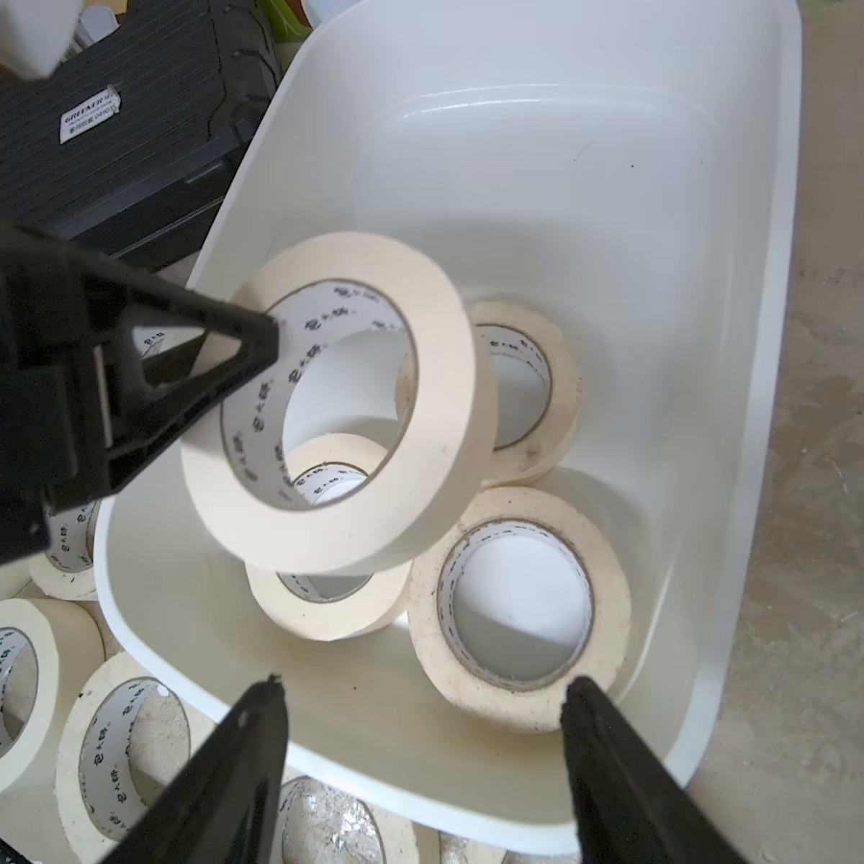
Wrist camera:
**Question:** The cream art tape roll at column 509, row 511 right of the gripper? Yes or no?
**Answer:** yes

**Question:** Would moving the gripper 70 mm in its pointing direction leave it still before the cream art tape roll at column 509, row 511? Yes or no?
**Answer:** yes

